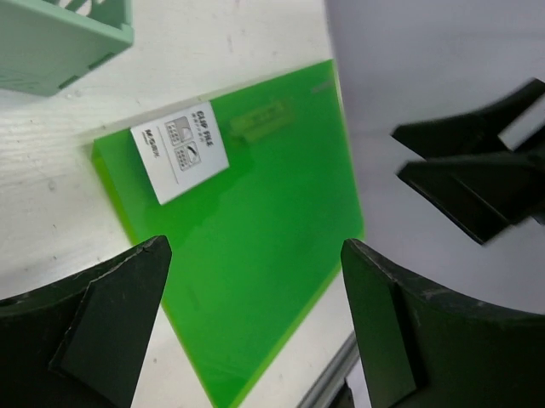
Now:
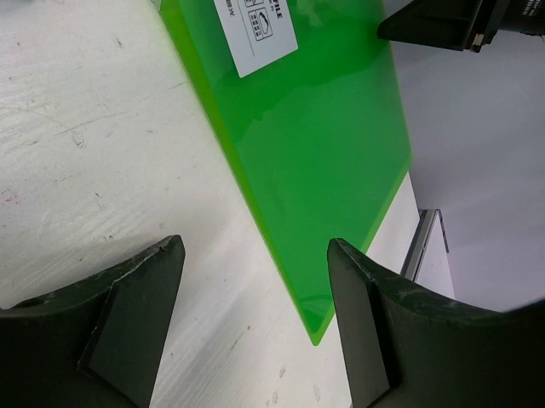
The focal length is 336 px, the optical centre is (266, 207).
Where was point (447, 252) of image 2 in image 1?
hidden
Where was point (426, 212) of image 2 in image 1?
hidden
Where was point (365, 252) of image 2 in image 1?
[296, 325]
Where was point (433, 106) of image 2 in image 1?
[394, 209]
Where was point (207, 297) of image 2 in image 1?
hidden
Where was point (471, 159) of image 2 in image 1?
[425, 262]
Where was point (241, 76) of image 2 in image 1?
moved
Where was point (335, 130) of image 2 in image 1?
[282, 213]
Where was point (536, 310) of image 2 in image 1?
on the gripper
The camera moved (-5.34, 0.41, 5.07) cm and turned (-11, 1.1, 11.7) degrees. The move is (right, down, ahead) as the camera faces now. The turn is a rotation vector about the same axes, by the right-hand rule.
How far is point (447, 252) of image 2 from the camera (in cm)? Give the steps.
In image 1: hidden, so can't triangulate
Estimated depth: about 58.9 cm
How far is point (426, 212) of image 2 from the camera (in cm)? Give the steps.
In image 1: hidden, so can't triangulate
Estimated depth: about 55.2 cm
